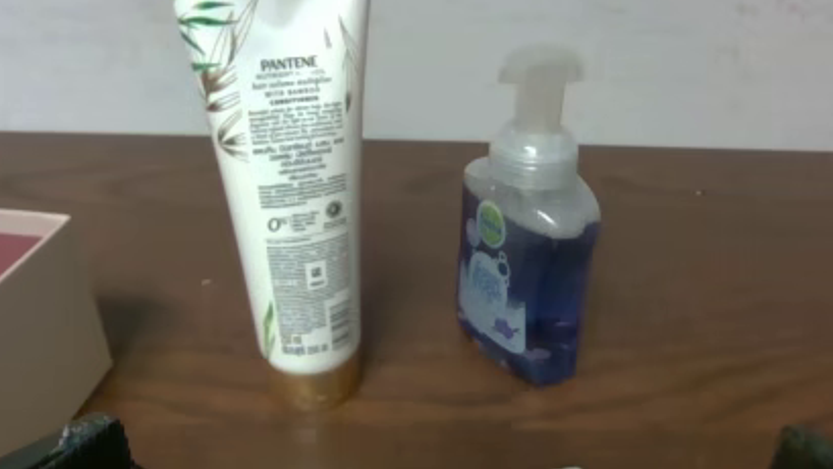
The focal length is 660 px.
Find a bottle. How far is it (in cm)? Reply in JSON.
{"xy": [530, 227], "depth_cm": 30.6}
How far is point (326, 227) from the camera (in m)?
0.284
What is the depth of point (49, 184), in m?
0.520
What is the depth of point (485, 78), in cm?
58.4
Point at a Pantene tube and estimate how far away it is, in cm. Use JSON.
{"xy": [271, 3], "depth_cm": 24.3}
